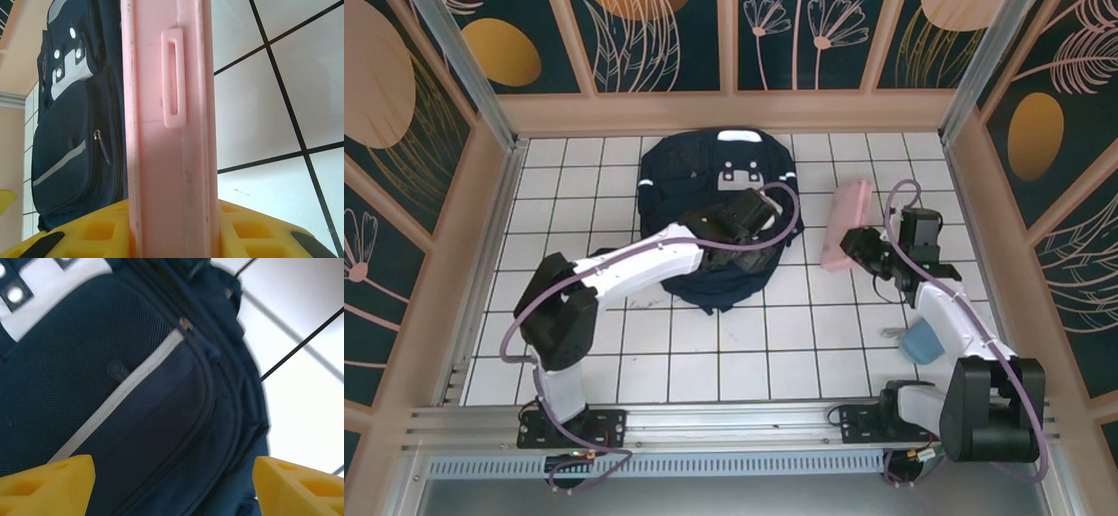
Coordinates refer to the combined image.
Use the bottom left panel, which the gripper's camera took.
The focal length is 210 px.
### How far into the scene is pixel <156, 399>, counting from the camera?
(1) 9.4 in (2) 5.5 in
2

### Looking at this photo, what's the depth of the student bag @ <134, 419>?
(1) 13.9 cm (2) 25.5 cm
1

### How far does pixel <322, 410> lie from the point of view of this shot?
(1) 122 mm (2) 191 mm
2

